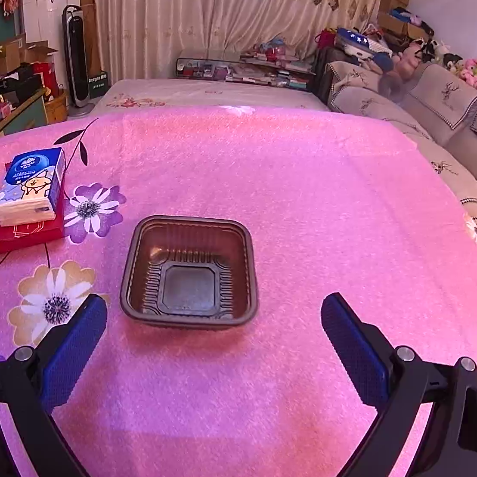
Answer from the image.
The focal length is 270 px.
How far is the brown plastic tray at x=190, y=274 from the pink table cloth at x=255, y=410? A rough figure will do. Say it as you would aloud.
eighty-nine millimetres
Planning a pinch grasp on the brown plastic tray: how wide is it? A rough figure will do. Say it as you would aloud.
sixty-eight millimetres
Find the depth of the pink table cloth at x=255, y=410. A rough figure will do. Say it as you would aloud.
one hundred nine millimetres
